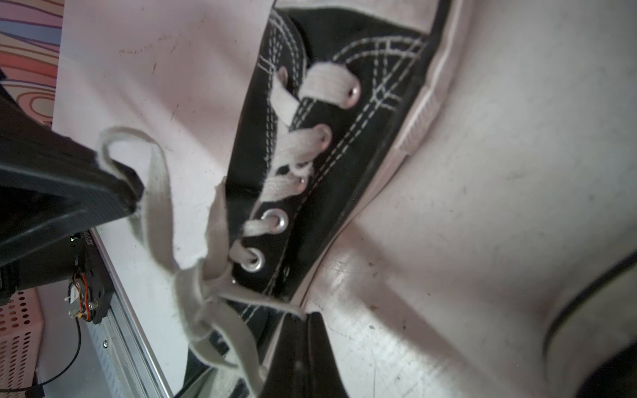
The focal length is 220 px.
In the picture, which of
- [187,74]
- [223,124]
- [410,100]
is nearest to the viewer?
[410,100]

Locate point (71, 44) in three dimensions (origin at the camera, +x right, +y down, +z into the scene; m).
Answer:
(-0.367, -0.224, 0.346)

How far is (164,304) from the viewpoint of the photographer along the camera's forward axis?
223 mm

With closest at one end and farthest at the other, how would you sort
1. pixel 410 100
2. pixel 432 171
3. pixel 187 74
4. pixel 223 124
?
pixel 410 100 < pixel 432 171 < pixel 223 124 < pixel 187 74

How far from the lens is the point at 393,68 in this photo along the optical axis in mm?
69

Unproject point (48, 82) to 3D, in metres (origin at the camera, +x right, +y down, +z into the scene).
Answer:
(-0.488, -0.206, 0.419)

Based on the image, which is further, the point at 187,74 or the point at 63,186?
the point at 187,74

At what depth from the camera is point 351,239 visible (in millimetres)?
117

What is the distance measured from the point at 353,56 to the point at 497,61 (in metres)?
0.056

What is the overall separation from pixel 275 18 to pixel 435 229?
0.358ft

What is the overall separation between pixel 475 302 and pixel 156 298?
0.891 ft

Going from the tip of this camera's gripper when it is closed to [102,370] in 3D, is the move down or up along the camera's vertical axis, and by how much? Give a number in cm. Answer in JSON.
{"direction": "down", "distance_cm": 17.2}

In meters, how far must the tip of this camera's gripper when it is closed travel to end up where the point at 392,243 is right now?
0.052

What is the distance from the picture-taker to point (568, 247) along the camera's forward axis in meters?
0.076

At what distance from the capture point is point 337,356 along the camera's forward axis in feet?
0.409

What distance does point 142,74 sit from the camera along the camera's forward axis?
22.7 centimetres

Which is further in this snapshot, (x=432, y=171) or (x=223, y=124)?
(x=223, y=124)

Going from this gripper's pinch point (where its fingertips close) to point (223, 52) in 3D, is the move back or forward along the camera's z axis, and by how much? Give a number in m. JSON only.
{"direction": "forward", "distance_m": 0.066}

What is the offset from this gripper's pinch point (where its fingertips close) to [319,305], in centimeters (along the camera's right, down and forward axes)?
(0.6, 0.7, 3.4)

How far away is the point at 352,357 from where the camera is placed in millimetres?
120

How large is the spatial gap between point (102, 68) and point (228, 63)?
249 millimetres

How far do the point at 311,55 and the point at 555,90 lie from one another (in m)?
0.084

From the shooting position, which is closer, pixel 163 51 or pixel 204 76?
pixel 204 76

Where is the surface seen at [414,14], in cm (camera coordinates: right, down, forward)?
(3.1, -4.9, 6.4)

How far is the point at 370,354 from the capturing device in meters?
0.115

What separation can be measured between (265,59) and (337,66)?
0.154 ft

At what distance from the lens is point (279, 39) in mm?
94
